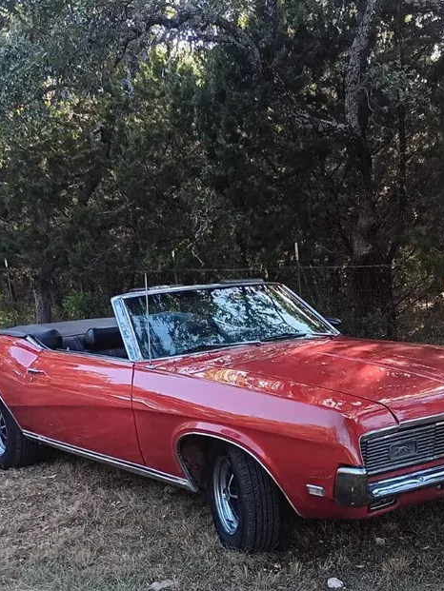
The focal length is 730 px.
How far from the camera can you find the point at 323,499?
3285mm

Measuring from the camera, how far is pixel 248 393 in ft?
12.0

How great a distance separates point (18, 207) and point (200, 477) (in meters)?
11.3

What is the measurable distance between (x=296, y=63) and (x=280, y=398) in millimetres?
8004

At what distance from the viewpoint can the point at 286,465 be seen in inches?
135

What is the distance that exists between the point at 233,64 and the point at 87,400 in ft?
23.4

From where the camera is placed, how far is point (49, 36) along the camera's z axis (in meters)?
8.09

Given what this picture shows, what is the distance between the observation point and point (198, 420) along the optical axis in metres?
3.87

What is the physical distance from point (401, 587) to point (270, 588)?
650 millimetres

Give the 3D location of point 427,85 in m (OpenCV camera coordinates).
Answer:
(2.76, -2.78, 10.15)

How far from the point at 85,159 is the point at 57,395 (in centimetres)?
985

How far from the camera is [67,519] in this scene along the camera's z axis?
473cm

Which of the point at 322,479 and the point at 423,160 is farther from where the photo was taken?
the point at 423,160

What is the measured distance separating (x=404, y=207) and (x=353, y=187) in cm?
81

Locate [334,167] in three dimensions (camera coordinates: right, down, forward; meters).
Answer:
(1.68, -1.87, 11.13)

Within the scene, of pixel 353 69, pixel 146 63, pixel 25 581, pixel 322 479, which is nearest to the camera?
pixel 322 479

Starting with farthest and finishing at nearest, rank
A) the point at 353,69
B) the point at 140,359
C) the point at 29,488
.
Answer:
the point at 353,69
the point at 29,488
the point at 140,359

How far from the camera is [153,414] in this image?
419cm

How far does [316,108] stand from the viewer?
1113 centimetres

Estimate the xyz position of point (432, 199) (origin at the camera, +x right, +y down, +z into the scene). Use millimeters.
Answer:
(2918, -1311, 10292)

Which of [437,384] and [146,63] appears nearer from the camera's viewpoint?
[437,384]

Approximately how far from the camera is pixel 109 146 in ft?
46.5
